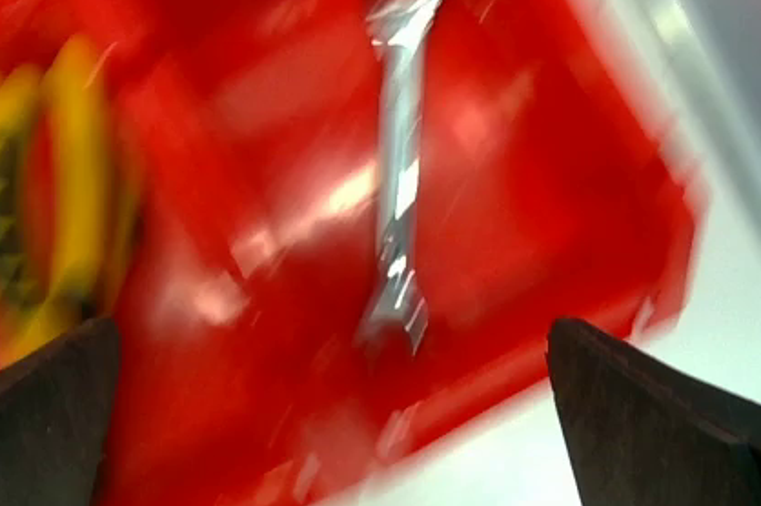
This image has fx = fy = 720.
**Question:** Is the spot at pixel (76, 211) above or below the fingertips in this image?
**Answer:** Above.

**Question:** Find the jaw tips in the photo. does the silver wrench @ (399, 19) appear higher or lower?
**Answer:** Higher.

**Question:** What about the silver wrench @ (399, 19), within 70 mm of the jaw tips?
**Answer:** No.

